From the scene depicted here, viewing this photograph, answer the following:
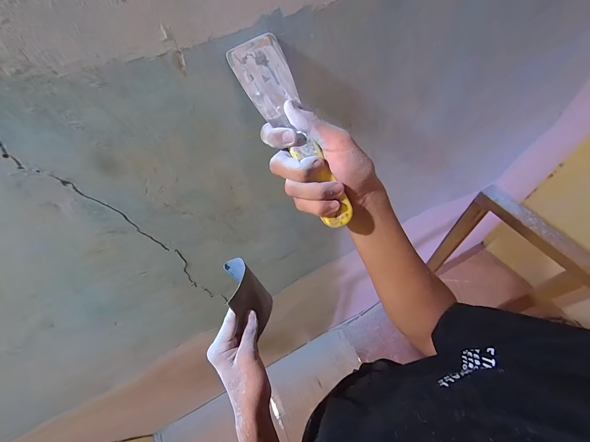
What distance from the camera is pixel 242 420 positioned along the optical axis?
313 millimetres

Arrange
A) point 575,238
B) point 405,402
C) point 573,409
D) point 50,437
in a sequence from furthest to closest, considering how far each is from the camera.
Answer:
point 575,238 → point 50,437 → point 405,402 → point 573,409

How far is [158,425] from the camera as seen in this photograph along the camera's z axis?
130.4cm

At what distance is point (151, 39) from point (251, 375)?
35.5cm

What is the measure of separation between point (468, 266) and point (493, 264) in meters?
0.161

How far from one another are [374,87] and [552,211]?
156.3 centimetres

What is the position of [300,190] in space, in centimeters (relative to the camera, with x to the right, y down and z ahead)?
(0.5, -2.9, 24.8)

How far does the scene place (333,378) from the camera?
4.636 feet

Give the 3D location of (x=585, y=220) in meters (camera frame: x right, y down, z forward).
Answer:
(1.352, -0.004, 1.219)

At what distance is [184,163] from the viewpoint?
29.5 centimetres

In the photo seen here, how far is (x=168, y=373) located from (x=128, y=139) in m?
1.455

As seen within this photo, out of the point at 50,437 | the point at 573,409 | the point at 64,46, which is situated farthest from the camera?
the point at 50,437

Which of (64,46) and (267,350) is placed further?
(267,350)

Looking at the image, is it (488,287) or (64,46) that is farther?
(488,287)

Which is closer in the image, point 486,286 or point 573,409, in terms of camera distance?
point 573,409

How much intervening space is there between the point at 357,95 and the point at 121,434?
163.7 cm

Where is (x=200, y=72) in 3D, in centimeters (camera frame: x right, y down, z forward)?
(-8.5, -13.4, 23.6)

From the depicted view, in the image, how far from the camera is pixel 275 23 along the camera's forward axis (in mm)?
234

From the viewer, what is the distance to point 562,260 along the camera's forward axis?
77.3cm

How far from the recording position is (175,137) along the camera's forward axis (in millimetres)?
269

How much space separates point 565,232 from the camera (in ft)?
4.375

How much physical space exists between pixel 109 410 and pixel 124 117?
4.816 ft

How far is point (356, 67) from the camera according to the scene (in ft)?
1.027
